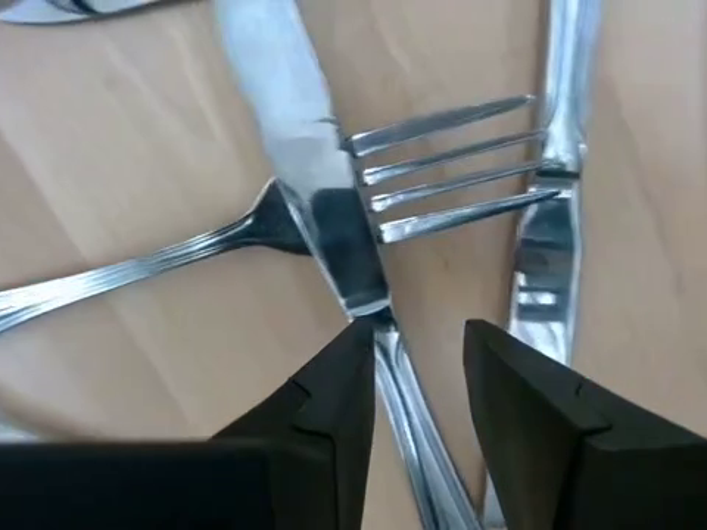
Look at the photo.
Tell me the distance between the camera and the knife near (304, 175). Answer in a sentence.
The distance between the camera and the knife near (304, 175) comes out to 11.1 cm.
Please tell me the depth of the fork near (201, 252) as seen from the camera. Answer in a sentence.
The distance between the lens and the fork near (201, 252) is 12.9 cm.
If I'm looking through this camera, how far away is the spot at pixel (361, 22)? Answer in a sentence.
In camera coordinates, the spot at pixel (361, 22) has a depth of 11.7 cm.
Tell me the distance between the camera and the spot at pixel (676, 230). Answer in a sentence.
From the lens, the spot at pixel (676, 230) is about 12.9 cm away.
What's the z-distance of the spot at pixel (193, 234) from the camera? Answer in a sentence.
The camera is separated from the spot at pixel (193, 234) by 13.0 cm.
